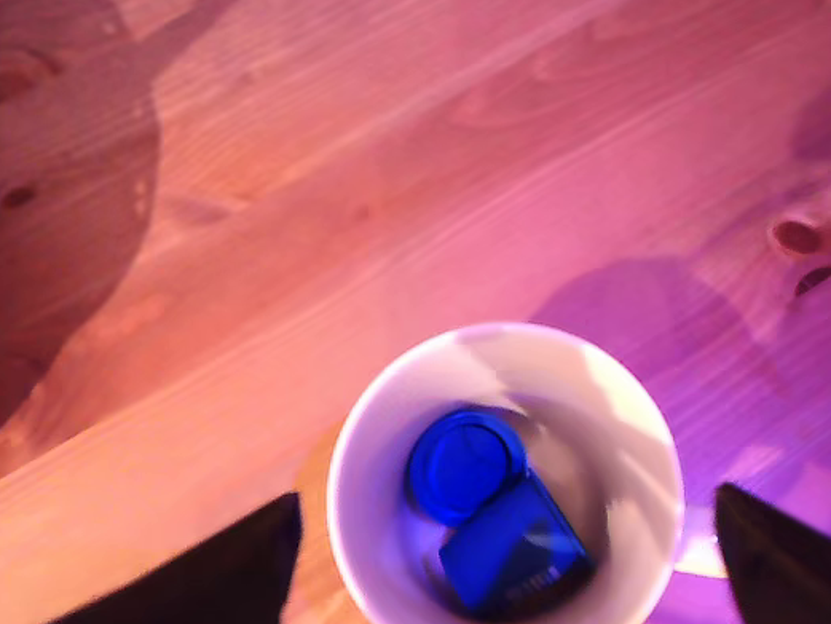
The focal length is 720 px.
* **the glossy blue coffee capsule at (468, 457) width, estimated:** 4 centimeters
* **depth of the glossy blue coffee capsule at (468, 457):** 22 centimeters
